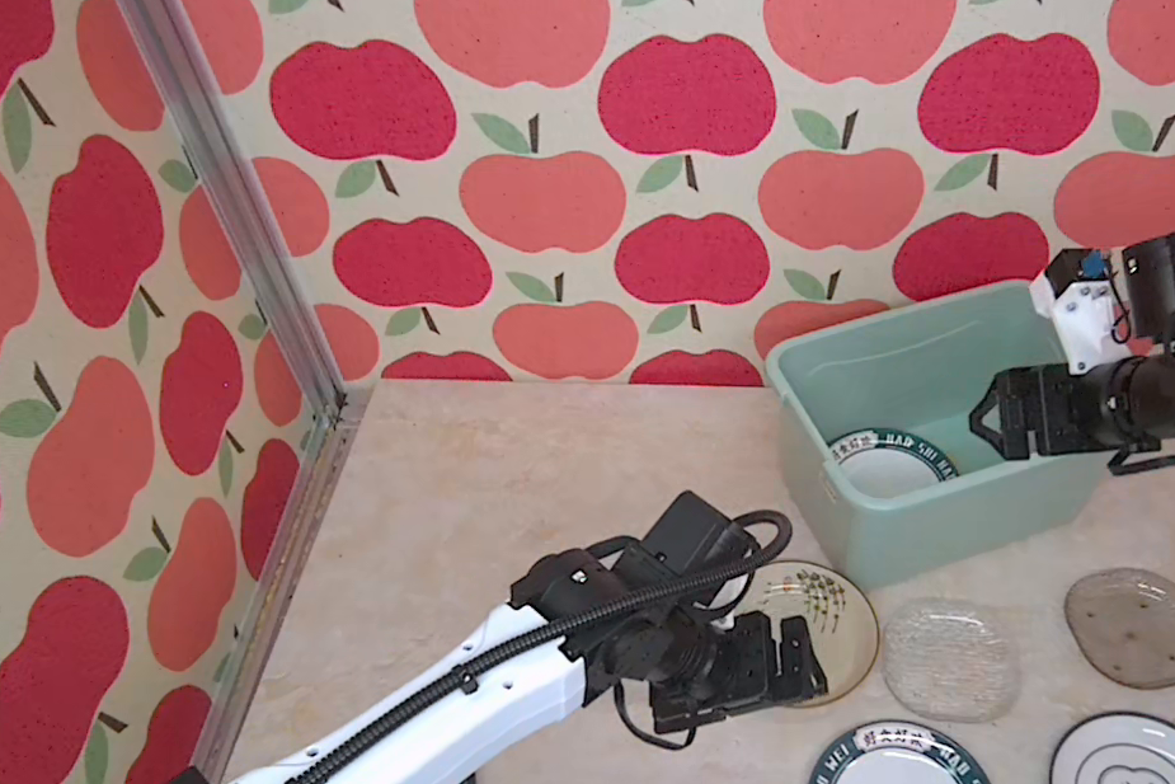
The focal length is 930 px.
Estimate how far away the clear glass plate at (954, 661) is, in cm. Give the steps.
Edges: (954, 595), (954, 727)
True size ≈ 14.4 cm
Apparent size = 727 - 595 = 132 px
Distance = focal length · true size / apparent size = 930 · 14.4 / 132 = 101.5 cm
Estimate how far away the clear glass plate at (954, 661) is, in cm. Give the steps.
Edges: (882, 661), (1027, 661)
True size ≈ 15.1 cm
Apparent size = 1027 - 882 = 145 px
Distance = focal length · true size / apparent size = 930 · 15.1 / 145 = 96.8 cm
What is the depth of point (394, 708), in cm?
47.0
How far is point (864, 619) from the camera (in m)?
0.992
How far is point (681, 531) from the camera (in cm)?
60.9
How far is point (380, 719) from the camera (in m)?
0.464
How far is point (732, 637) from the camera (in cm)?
69.4
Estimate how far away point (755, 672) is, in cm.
67.2
